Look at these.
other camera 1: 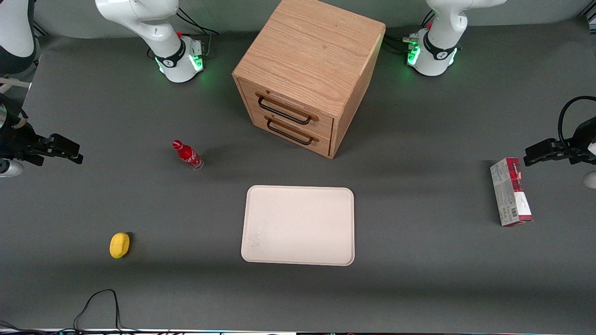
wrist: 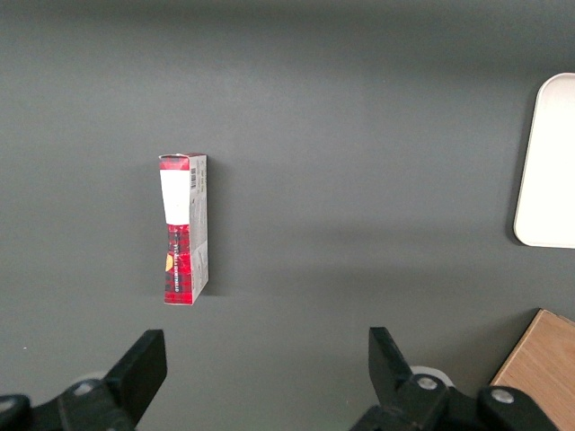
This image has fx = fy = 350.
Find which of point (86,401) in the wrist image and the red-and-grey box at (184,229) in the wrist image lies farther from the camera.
My answer is the red-and-grey box at (184,229) in the wrist image.
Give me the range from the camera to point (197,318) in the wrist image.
571 mm, roughly.
